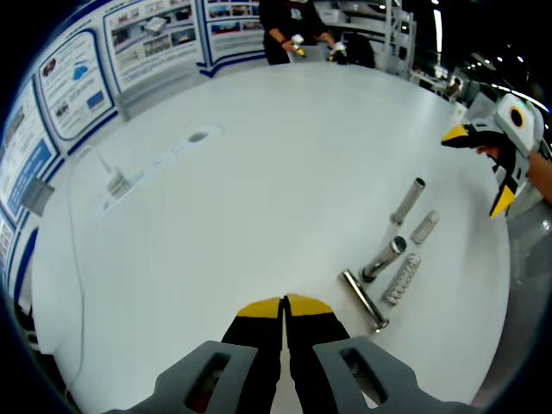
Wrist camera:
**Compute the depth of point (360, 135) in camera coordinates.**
Approximately 27.2 centimeters

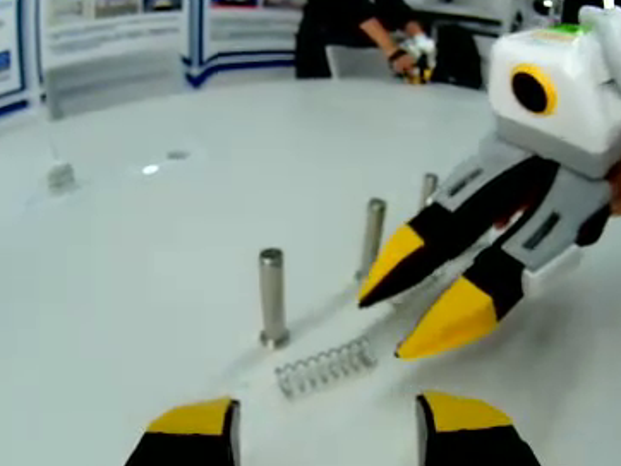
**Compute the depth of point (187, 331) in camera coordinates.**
Approximately 20.0 centimeters

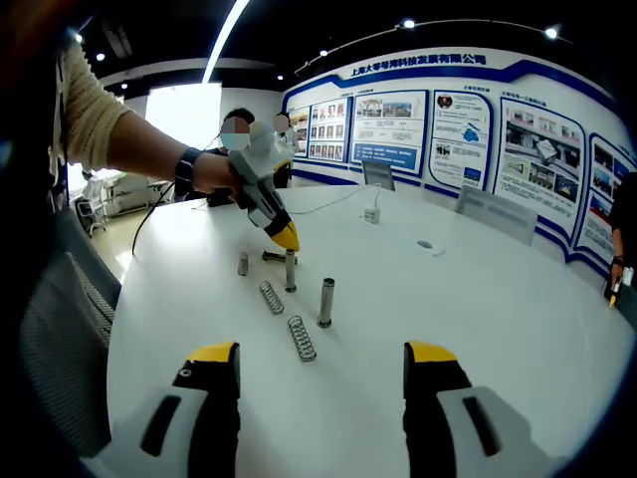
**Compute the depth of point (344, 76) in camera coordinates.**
Approximately 245.9 centimeters

